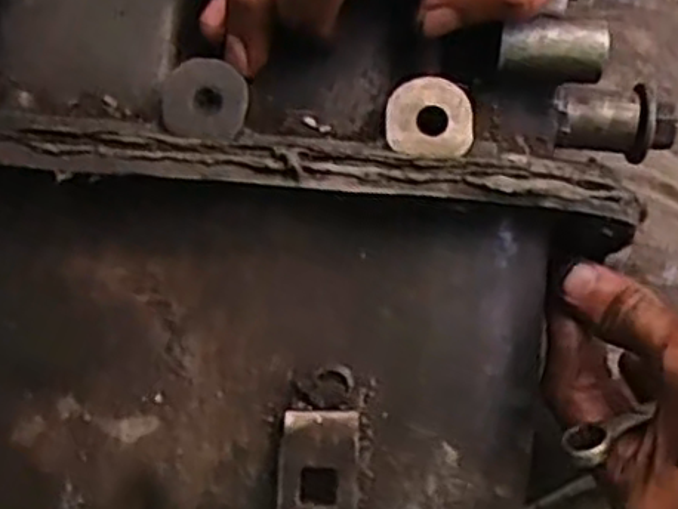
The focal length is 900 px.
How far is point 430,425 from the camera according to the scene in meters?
0.258

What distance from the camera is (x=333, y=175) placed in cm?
23.7

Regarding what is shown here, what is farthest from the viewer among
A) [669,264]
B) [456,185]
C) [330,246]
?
[669,264]

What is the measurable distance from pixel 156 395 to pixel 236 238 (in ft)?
0.164

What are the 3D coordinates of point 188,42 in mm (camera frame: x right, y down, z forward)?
(-45, -63, 267)

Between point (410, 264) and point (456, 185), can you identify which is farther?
point (410, 264)

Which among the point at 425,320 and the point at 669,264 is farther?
the point at 669,264

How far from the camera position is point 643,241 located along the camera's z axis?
0.441 m

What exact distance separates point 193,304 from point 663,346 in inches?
5.44

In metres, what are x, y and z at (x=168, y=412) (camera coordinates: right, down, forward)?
(-0.048, 0.045, 0.259)

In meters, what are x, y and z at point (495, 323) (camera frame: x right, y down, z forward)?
(0.046, 0.020, 0.265)

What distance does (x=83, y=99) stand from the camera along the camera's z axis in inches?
10.13

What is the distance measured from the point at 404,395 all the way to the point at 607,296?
0.268ft

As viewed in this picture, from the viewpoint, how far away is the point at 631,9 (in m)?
0.557

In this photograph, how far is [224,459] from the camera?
0.843 ft

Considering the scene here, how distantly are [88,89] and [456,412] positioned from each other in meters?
0.140

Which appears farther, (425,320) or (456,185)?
(425,320)

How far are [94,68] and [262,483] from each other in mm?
127

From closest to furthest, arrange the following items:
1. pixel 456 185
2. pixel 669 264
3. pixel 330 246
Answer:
pixel 456 185 < pixel 330 246 < pixel 669 264

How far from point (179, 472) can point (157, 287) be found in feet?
0.172

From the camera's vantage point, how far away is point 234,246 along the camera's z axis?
0.261m

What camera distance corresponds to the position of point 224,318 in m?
0.260

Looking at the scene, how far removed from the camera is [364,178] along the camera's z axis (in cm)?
23.7
